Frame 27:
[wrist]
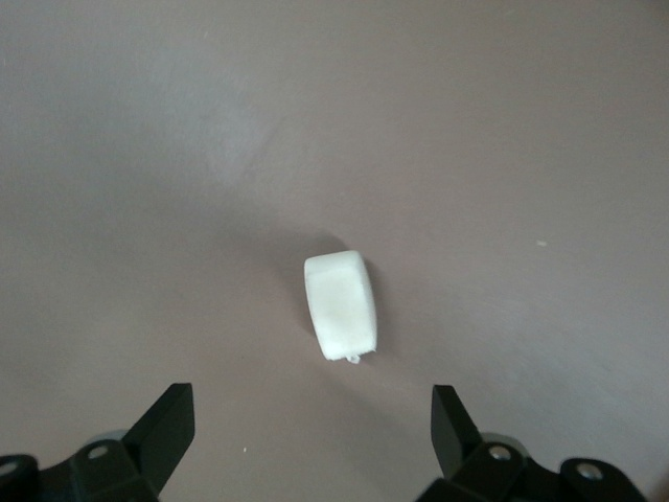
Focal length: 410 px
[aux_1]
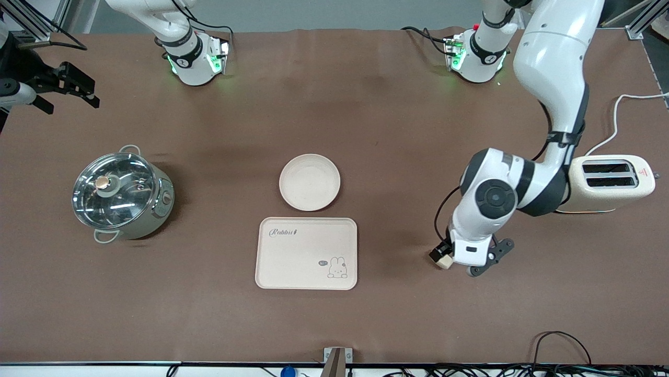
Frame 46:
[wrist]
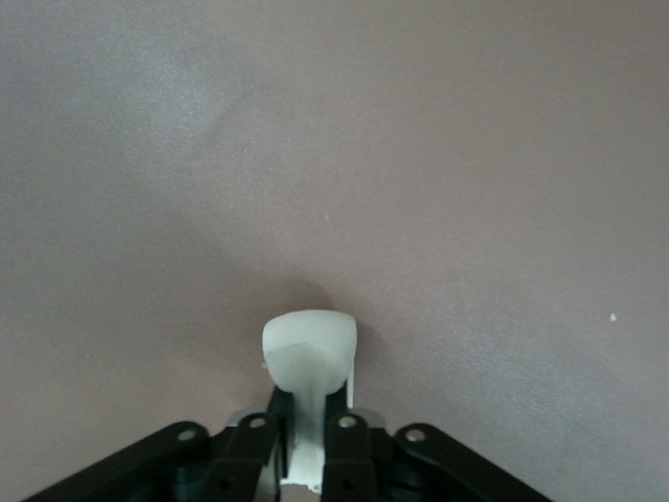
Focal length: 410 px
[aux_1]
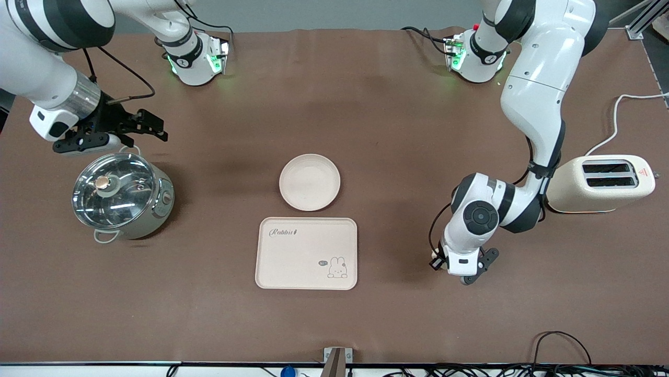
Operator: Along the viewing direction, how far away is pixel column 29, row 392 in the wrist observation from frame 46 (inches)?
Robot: Around 6.8 in
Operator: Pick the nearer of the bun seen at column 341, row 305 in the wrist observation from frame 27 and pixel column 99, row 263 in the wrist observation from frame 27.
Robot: The bun seen at column 341, row 305 in the wrist observation from frame 27
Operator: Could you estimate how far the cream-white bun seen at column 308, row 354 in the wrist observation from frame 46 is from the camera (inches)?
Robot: Around 5.6 in
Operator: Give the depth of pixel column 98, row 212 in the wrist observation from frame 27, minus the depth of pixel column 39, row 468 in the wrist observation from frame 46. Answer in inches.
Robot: 3.8 in
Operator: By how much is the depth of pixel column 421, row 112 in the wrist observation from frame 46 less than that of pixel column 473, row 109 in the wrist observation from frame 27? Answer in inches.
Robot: 3.5 in
